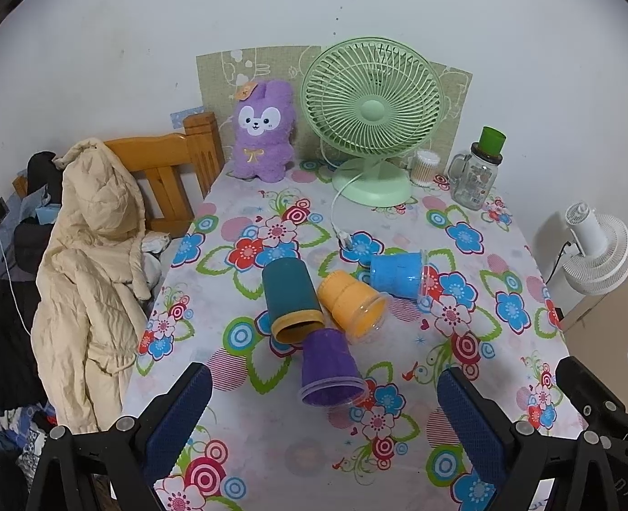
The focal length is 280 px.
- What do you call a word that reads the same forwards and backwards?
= A word that reads the same in both directions is called a palindrome.
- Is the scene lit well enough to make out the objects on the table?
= Yes, the lighting is fairly even and the objects are easy to make out.
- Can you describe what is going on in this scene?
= A table with a bright printed cover holds several plastic cups lying on their sides, with a green fan, a purple plush toy and a glass mug near the wall. A cream padded coat or quilt is draped to the left beside some wooden furniture. Dark gripper fingers reach in from the bottom of the view.
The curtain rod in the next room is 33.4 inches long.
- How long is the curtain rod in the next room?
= The curtain rod is 33.4 inches long.
- What's the z-distance of the flowered tablecloth at x=470, y=287 from the camera, in centimetres? Leave out the unit.
= 41.3
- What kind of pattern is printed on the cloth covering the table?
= Colourful flowers and circles
